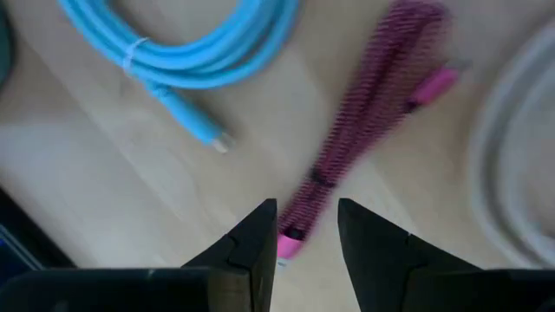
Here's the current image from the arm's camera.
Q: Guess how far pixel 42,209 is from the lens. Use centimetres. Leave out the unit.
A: 25.2
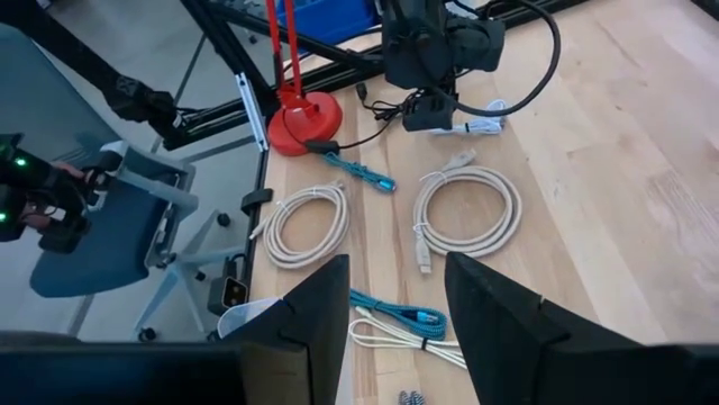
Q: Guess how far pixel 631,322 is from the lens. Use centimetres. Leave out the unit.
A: 34.5
